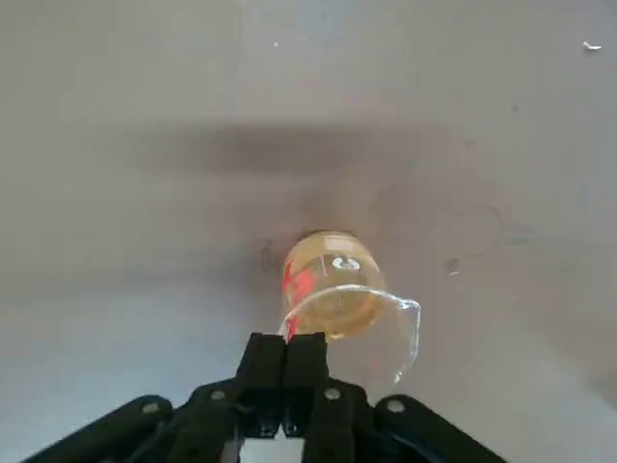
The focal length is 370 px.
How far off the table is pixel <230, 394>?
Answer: Its height is 17.7 cm.
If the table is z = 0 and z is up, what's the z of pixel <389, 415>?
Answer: Its height is 18.9 cm.
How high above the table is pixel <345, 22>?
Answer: It's 0.0 cm up.
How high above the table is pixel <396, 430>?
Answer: Its height is 19.3 cm.
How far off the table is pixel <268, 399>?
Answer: It's 17.6 cm up.
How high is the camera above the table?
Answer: The camera is at 25.5 cm.
